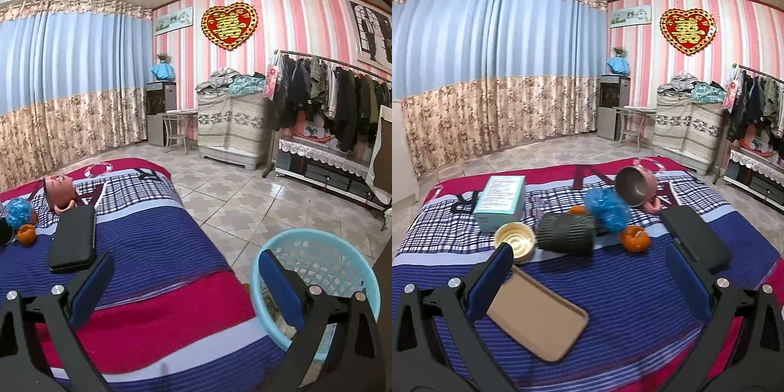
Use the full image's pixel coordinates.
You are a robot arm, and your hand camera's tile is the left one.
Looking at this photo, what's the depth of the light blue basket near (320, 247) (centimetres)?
30.4 centimetres
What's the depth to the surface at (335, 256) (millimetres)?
284 millimetres
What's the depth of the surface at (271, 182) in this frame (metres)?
1.717 metres
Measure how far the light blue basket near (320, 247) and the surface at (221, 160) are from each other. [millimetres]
1960 millimetres
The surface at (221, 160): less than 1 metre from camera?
no
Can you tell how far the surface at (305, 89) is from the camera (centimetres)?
126.3 centimetres
